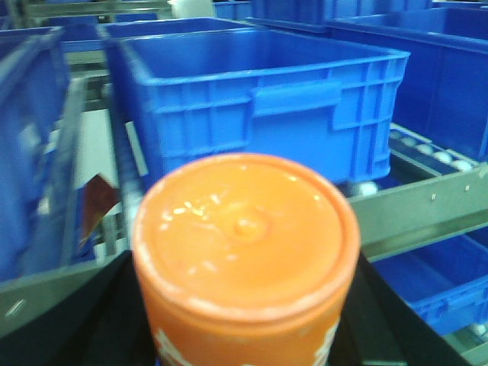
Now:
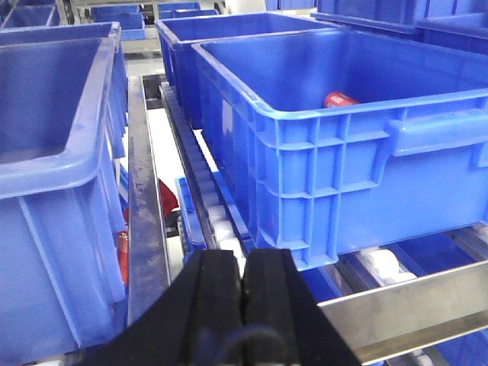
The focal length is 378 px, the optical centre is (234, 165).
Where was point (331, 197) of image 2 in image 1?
[208, 154]
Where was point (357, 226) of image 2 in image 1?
hidden
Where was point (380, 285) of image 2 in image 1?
hidden
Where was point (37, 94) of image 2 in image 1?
out of view
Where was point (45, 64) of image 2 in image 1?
out of view
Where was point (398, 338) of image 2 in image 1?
hidden
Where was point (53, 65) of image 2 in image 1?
out of view
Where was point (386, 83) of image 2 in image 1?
hidden
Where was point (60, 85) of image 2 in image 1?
out of view
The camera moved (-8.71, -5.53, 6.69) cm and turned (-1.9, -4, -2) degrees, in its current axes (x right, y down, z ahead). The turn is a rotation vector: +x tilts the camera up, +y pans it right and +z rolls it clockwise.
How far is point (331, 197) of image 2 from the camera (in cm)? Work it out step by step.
Match in image 1: (208, 154)
Lens distortion: small
With the camera's turn undone = (208, 154) rotated by (1.9, 4, 2) degrees = (235, 141)
Disparity in x = 235 - 331 = -96 px
Pixels from centre = 235 - 234 = 1 px
Depth = (focal length * move right - pixels from centre * move ahead) / disparity = (378 * (-8.71) - 1 * 6.69) / (-96) = (-3292.38 - 6.69) / (-96) = -3299.07 / (-96) = 34.4 cm
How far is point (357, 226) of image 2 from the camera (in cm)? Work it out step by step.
Match in image 1: hidden, so can't triangulate
Depth: about 37.7 cm
